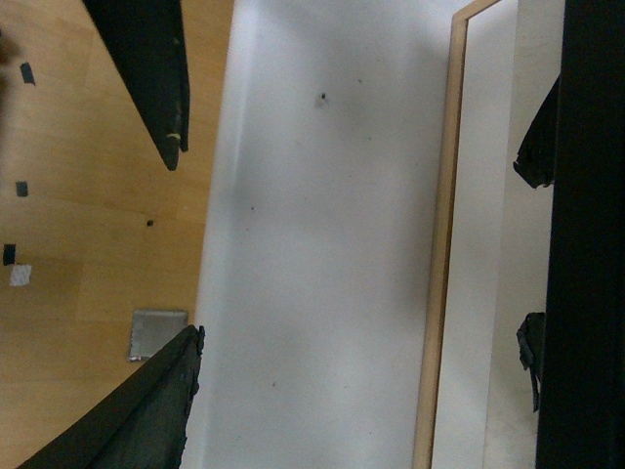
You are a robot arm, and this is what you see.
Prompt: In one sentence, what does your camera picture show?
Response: It shows a white surface beside a brown wooden one, with a thin wooden strip along one side and large black shapes at the edges of the view.

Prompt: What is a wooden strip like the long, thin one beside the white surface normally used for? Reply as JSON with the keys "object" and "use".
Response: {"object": "wooden strip", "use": "edging, trim or framing"}

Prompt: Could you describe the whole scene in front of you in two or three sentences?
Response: I see a plain white surface with a few dark specks, next to a light brown wooden surface that has small dark squares, a pale square and a greyish square piece on it. A thin wooden strip runs along the other side of the white surface. Large black shapes reach in from the edges of the view, and some of them are probably parts of my gripper.

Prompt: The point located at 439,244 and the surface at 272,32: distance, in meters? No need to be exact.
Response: It comes to 0.19 meters.

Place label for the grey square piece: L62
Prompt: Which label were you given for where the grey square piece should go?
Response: Label L62

